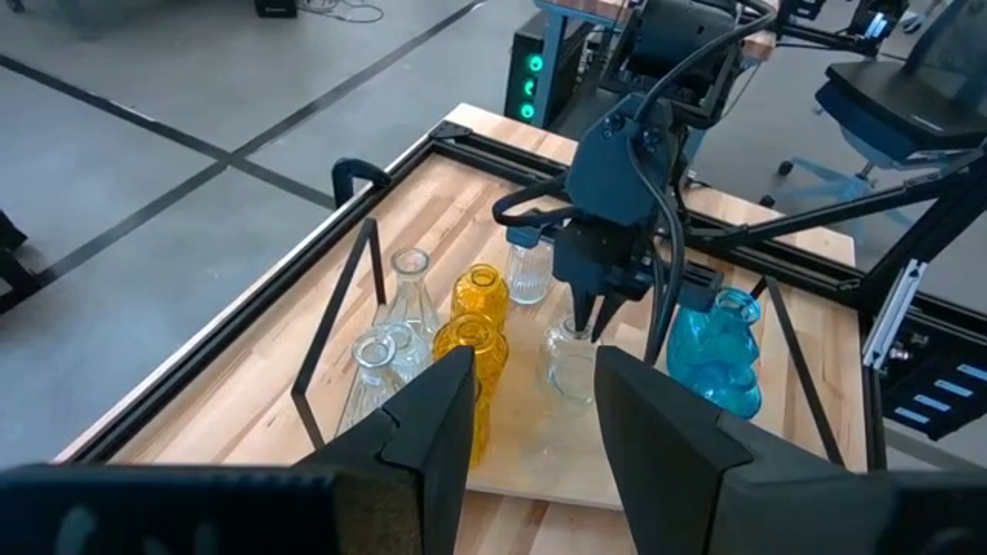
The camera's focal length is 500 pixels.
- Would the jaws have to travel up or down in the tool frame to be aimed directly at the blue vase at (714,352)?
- The gripper should go down.
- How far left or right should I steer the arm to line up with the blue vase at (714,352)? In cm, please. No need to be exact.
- Around 20 centimeters right.
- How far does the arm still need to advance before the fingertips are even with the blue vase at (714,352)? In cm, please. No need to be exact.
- That'd be 34 centimeters.
